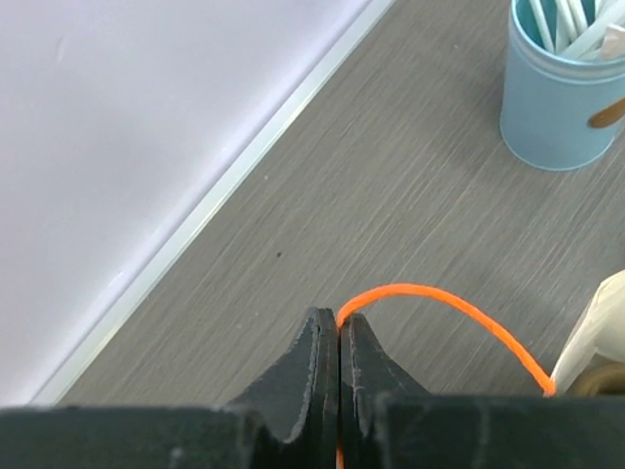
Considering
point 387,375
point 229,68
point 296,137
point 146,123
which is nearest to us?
point 387,375

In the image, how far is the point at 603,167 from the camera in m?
0.452

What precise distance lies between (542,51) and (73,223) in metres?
0.416

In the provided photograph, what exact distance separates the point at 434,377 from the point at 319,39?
15.26 inches

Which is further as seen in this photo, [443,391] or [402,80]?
[402,80]

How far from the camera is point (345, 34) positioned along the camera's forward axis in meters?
0.592

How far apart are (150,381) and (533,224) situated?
1.315 feet

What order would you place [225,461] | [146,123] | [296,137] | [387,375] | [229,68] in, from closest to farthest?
[225,461] → [387,375] → [146,123] → [229,68] → [296,137]

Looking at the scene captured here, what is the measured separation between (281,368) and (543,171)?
43.9cm

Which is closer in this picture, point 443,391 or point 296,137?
point 443,391

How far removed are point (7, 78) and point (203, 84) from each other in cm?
17.3

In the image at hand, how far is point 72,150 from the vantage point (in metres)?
0.441

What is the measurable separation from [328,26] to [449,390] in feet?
1.356

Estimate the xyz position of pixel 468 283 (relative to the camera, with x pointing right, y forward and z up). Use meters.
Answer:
(0.141, 0.454, -0.044)

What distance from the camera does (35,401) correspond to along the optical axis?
55.3 cm

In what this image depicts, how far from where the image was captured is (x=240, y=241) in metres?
0.538

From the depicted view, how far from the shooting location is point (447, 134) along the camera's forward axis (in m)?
0.508

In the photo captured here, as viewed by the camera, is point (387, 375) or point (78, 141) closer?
point (387, 375)

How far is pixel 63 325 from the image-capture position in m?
0.546

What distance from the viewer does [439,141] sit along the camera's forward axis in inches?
20.03

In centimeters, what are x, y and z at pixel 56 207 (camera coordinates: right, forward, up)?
(-22.2, 46.0, 2.3)

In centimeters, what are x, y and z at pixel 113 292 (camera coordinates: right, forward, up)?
(-21.5, 56.9, -6.4)

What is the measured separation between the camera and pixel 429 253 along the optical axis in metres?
0.475
